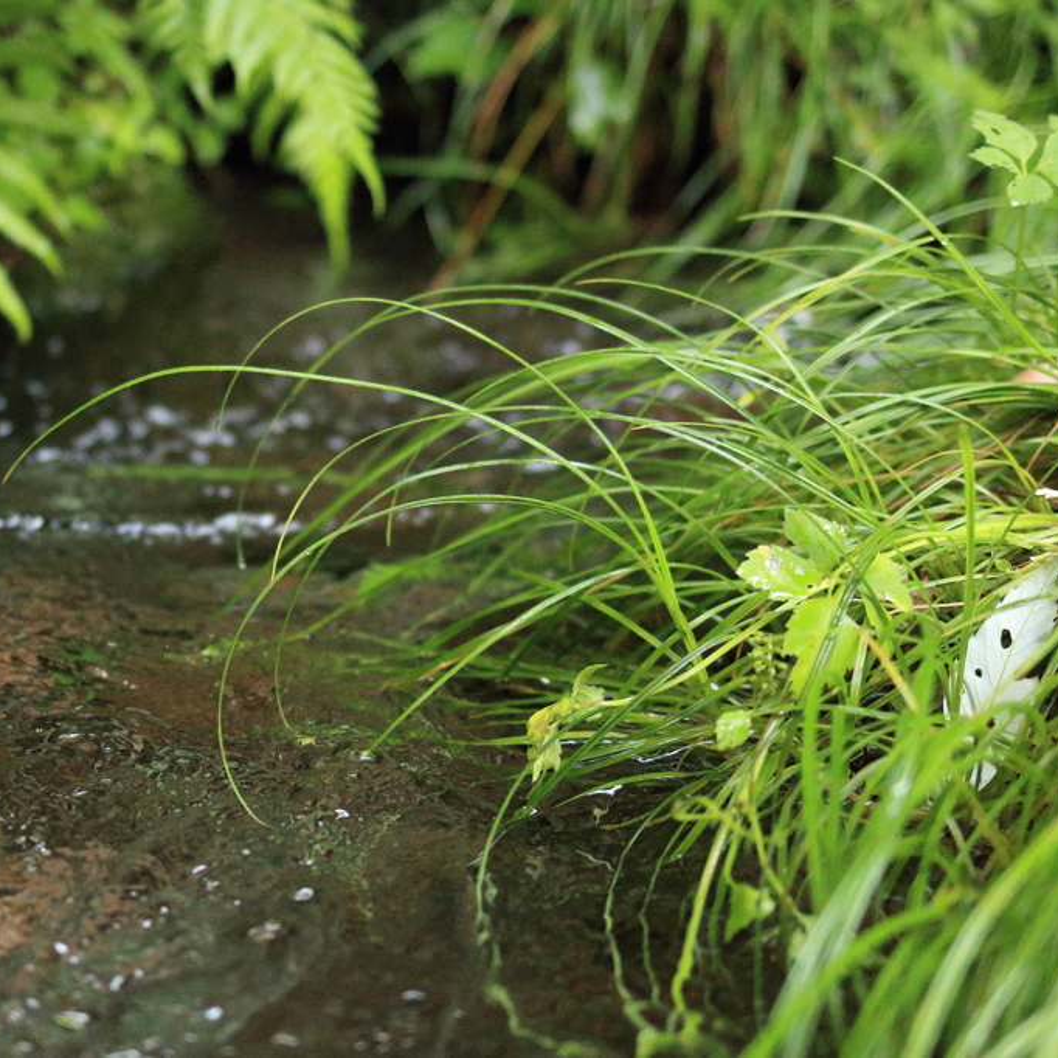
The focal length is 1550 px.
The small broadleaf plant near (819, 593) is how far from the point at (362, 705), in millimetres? 174 mm
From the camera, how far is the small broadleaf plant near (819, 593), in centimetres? 51.3 cm
